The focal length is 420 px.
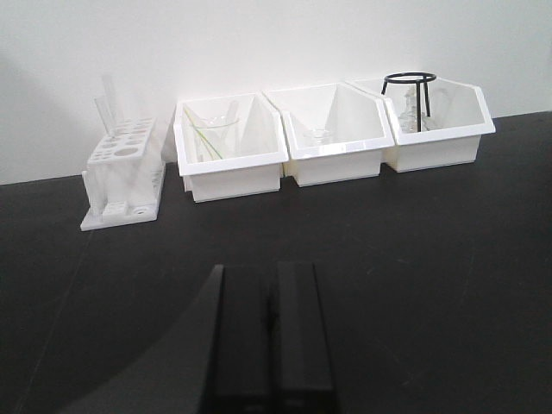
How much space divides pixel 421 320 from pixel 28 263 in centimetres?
43.7

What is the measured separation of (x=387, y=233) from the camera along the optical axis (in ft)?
1.637

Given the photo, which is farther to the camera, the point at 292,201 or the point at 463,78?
the point at 463,78

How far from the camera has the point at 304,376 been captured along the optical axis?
0.239 feet

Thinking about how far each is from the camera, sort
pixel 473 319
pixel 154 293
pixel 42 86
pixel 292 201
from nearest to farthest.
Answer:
pixel 473 319 < pixel 154 293 < pixel 292 201 < pixel 42 86

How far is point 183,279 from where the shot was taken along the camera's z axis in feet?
1.479

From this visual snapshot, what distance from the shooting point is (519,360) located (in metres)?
0.316

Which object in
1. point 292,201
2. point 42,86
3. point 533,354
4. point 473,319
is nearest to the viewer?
point 533,354

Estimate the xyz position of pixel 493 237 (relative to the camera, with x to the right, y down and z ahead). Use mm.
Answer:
(251, 55, 472)

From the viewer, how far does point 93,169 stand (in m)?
0.556

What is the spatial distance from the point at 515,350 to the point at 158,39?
0.663m

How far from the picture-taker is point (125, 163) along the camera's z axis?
1.822 feet

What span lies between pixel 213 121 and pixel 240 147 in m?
0.072

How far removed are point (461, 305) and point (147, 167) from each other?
0.429 m

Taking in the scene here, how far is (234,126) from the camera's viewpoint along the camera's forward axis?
2.209ft

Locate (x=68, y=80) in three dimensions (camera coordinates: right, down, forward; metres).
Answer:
(-0.335, -0.183, 0.729)

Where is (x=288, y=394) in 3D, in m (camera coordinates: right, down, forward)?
(0.004, 0.034, 0.071)

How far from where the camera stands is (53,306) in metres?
0.426

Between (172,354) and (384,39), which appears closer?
(172,354)

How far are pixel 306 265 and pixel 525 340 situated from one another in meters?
0.312

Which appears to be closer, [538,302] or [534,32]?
[538,302]

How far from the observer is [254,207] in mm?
591
